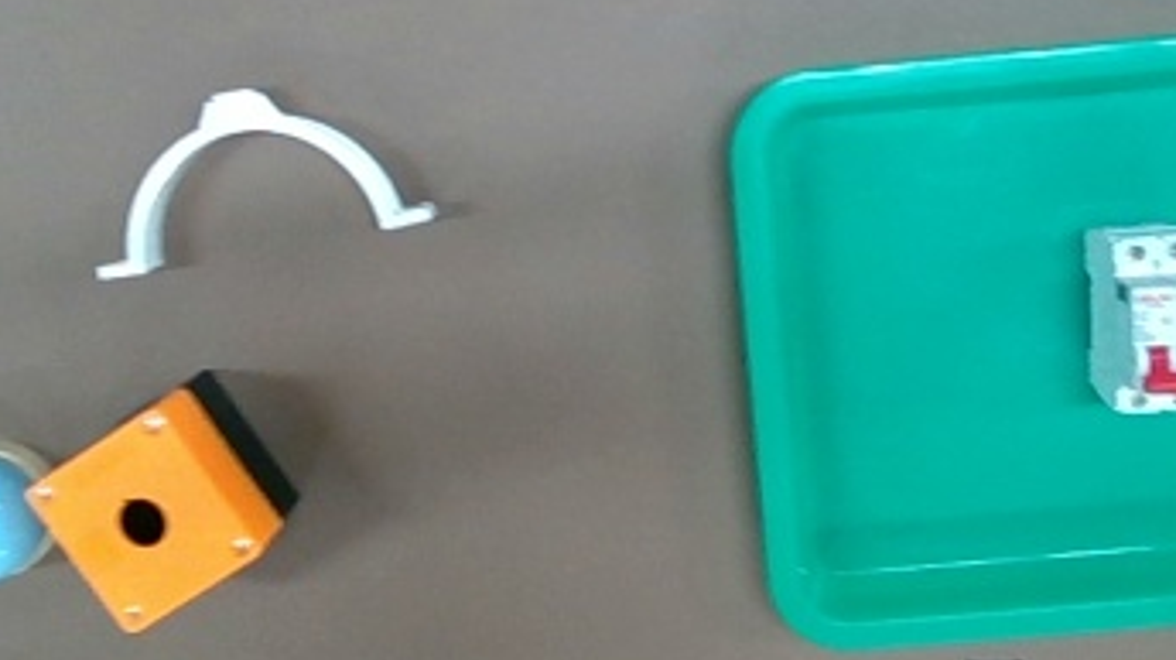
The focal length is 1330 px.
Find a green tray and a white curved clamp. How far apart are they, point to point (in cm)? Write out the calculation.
Green tray: at (952, 494), depth ≈ 61.5 cm
White curved clamp: at (230, 111), depth ≈ 58.2 cm
Gap across the image ≈ 36.9 cm
Depth gap = 61.5 - 58.2 = 3.3 cm
Total distance = √(gap across the image² + depth gap²) = √(36.9² + 3.3²) = 37.0 cm
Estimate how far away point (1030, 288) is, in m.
0.599
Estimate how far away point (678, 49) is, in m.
0.587
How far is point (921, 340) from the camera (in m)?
0.604
